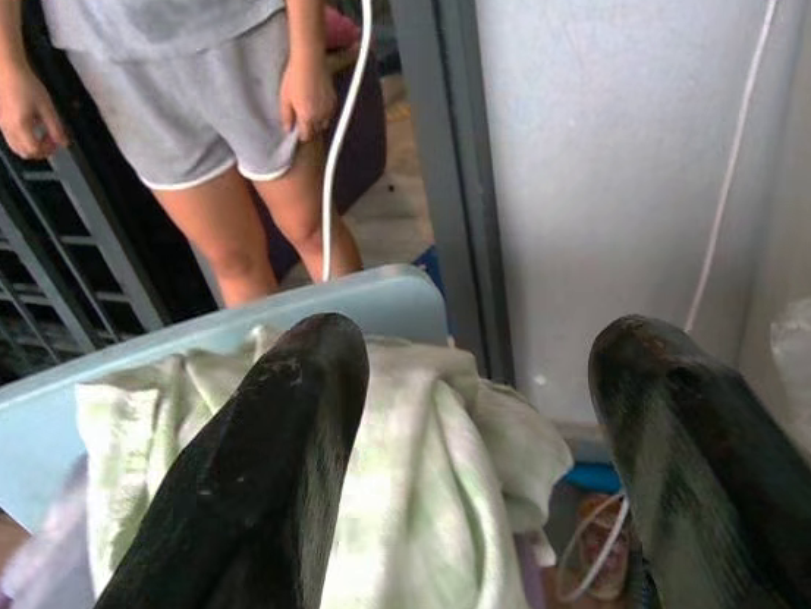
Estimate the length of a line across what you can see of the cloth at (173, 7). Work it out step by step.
True size ~ 30.9 cm
Opposite edges: (44, 7), (282, 7)
Apparent size = 282 - 44 = 238 px
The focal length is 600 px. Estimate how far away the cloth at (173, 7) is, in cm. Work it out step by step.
Distance from the camera = focal length * true size / apparent size = 600 * 30.9 / 238 = 77.9 cm
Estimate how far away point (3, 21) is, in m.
0.76
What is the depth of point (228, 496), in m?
0.06
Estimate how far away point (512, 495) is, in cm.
29.5
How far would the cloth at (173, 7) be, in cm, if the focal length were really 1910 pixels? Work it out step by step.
Distance from the camera = focal length * true size / apparent size = 1910 * 30.9 / 238 = 248.0 cm
